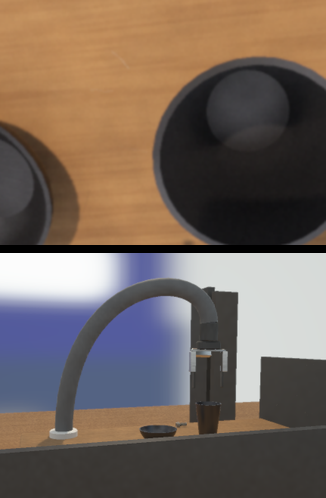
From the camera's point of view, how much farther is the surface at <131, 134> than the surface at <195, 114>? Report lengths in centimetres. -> 5.2 centimeters more distance.
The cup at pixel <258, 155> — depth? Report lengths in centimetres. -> Approximately 25.4 centimeters.
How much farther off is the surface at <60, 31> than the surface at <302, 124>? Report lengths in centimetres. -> Estimated 4.9 centimeters.
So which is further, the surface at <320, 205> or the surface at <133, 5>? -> Looks like the surface at <133, 5>.
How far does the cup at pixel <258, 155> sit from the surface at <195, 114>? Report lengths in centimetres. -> ~5.7 centimeters
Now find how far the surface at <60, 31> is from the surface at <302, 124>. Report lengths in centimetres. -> My estimate is 16.2 centimeters.
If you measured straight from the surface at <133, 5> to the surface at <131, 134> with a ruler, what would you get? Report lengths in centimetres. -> That's roughly 8.1 centimeters.
